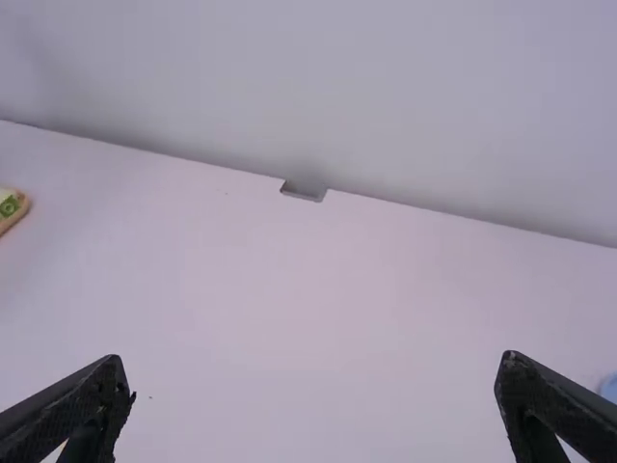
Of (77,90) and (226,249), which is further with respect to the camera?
(77,90)

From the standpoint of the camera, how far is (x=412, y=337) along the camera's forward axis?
39.6 centimetres

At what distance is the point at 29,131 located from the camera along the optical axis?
686 millimetres

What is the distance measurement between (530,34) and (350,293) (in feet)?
1.029

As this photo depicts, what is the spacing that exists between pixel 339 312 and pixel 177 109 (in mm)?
395

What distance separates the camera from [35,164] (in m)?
0.619

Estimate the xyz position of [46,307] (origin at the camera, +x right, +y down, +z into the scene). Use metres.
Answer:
(-0.306, 0.083, 0.435)

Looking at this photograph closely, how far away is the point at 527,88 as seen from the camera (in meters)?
0.388

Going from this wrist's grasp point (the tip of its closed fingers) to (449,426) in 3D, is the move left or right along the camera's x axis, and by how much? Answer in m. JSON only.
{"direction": "right", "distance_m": 0.125}

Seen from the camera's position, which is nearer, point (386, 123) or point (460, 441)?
point (460, 441)

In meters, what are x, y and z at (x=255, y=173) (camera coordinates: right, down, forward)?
(-0.088, -0.102, 0.617)

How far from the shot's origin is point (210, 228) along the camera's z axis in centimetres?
51.0

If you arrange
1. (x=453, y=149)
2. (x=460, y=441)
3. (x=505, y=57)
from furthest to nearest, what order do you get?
(x=453, y=149) > (x=505, y=57) > (x=460, y=441)

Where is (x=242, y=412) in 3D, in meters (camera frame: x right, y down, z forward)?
(-0.063, 0.165, 0.352)

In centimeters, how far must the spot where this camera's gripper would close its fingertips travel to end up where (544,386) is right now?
5.1

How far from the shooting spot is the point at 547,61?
1.195 feet

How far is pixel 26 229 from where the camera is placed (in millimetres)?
521

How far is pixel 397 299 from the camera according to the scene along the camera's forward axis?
1.400 ft

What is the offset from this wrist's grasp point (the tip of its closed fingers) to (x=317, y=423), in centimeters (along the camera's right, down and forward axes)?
(0.7, 13.6, 24.8)

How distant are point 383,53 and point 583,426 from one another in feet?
1.376

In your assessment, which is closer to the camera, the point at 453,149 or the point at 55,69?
the point at 453,149

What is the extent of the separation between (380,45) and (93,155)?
1.630 ft

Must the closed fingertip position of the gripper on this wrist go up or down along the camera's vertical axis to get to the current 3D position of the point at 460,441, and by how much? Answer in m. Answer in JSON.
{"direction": "down", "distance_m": 0.145}

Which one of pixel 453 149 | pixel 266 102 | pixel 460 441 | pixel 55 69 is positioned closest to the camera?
pixel 460 441

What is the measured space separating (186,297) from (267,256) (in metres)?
0.108

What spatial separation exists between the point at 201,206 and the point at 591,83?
18.72 inches

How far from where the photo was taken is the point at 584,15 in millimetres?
330
